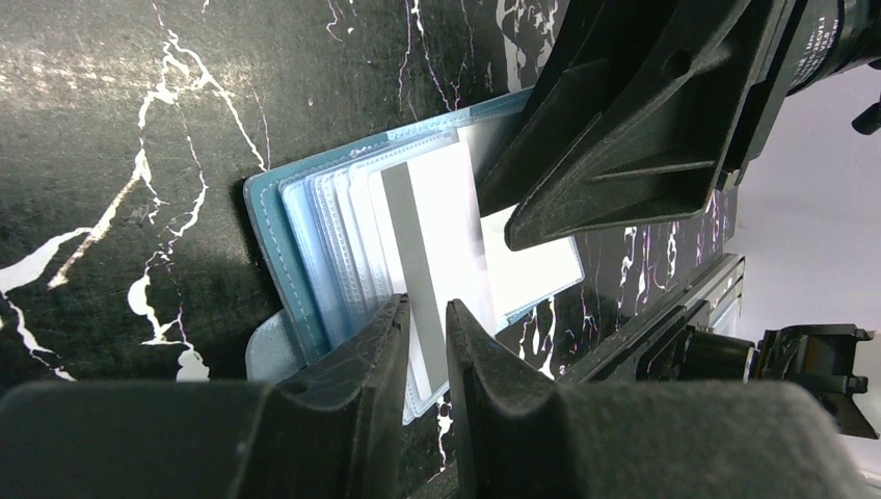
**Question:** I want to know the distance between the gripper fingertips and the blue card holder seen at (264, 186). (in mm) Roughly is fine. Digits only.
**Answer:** 62

